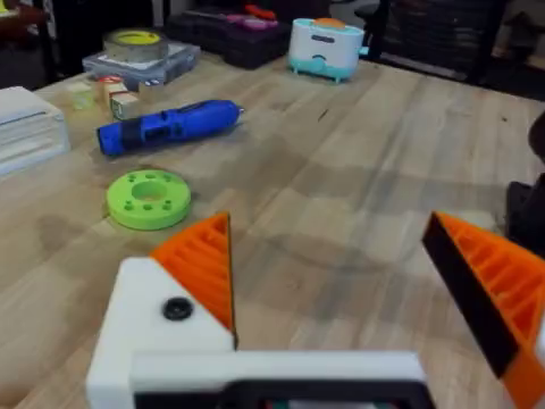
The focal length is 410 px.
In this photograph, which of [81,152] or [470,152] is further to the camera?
[470,152]

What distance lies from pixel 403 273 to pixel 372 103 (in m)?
0.419

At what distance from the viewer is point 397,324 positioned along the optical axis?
0.361m

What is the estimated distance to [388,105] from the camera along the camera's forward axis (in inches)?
29.89

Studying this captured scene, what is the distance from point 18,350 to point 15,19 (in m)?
1.373

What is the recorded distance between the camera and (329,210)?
48.0cm

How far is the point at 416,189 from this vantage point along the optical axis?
21.24 inches

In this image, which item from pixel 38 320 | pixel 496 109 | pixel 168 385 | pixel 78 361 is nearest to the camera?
pixel 168 385

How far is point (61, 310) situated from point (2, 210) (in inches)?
6.25

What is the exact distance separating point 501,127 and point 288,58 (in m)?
0.396

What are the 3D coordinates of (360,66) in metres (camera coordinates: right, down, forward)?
(0.187, -0.297, 0.918)

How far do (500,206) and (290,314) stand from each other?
1.079 feet

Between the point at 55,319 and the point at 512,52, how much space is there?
6.604 feet

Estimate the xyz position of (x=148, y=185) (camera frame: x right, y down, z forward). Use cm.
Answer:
(-13.7, -2.1, 44.6)

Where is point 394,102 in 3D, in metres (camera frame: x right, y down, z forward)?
(0.216, -0.182, 0.767)

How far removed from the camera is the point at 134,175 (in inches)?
17.77

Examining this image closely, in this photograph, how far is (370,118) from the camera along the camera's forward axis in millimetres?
700

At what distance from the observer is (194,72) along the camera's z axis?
783mm

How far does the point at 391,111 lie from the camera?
731 mm

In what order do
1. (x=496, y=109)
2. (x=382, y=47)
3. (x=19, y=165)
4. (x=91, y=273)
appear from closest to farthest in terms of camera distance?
(x=91, y=273)
(x=19, y=165)
(x=496, y=109)
(x=382, y=47)

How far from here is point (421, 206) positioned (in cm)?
51.0

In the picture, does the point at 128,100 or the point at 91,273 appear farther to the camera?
the point at 128,100

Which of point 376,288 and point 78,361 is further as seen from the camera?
point 376,288
